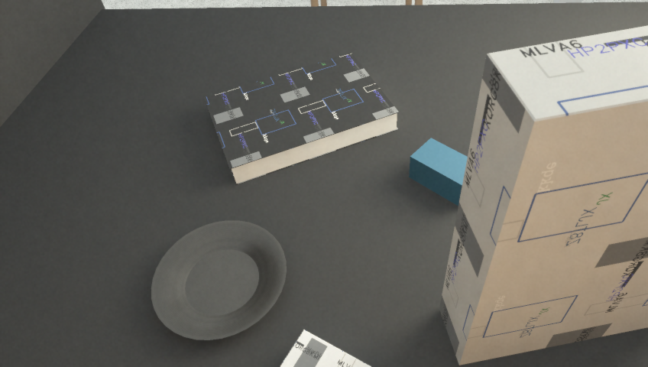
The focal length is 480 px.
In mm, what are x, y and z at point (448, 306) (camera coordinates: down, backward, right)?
(113, -442, 115)

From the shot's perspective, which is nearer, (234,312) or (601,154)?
(601,154)

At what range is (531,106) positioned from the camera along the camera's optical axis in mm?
230

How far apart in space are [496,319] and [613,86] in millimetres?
214

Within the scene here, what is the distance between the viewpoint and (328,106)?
2.167 ft

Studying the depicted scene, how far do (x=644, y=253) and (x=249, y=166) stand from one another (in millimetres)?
425

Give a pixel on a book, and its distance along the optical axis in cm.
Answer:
(299, 116), 65.2 cm

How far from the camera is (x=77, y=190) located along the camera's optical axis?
25.25 inches

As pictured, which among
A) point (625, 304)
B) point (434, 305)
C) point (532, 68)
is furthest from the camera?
point (434, 305)

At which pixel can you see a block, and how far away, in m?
(439, 169), 0.558 m

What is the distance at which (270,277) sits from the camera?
51.2cm

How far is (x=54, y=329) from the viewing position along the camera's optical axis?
1.663 ft

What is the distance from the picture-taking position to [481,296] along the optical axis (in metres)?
0.35

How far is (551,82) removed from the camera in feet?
0.79

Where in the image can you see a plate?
(218,280)

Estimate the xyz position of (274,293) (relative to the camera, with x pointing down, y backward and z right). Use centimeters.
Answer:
(11.3, -49.4, -5.1)

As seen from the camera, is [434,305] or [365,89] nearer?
[434,305]

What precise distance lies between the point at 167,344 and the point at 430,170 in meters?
0.34

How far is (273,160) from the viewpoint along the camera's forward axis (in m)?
0.62

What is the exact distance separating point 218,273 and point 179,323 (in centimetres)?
7.0
